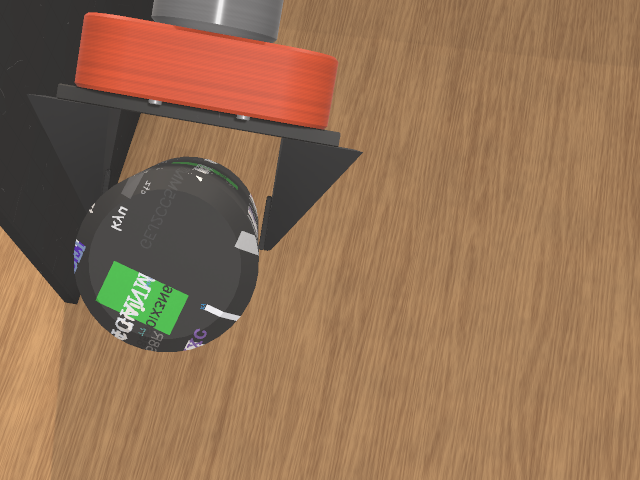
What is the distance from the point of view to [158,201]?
0.335 meters

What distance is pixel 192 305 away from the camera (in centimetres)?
34.0

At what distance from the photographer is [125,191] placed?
1.105ft

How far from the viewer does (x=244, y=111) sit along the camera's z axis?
0.382 m

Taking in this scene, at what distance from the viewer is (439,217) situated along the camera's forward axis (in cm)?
151.3

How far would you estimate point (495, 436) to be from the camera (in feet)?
4.462

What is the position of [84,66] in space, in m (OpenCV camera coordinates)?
(-0.090, -0.066, 0.384)

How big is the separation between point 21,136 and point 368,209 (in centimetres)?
52.8

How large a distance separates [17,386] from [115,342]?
6.02 inches

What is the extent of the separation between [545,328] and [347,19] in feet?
2.057

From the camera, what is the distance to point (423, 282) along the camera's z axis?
4.820ft

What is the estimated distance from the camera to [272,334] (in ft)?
4.778

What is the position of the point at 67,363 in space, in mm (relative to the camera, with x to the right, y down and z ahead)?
(-368, 180, 1468)

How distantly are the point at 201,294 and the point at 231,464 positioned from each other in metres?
1.081

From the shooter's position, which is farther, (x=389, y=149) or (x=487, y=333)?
(x=389, y=149)

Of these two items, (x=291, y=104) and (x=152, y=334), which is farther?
(x=291, y=104)
